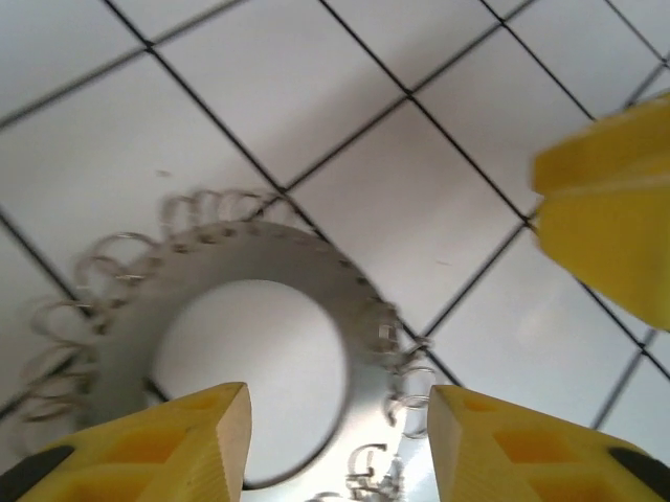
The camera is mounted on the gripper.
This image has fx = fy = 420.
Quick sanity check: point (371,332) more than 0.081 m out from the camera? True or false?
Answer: True.
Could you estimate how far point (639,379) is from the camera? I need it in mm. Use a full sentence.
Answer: The range from the camera to point (639,379) is 231 mm.
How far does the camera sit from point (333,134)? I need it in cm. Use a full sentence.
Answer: The z-distance from the camera to point (333,134) is 22.0 cm.
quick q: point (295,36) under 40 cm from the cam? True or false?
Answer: True.
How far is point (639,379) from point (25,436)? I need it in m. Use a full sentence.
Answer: The real-world distance between point (639,379) and point (25,436) is approximately 0.298 m.
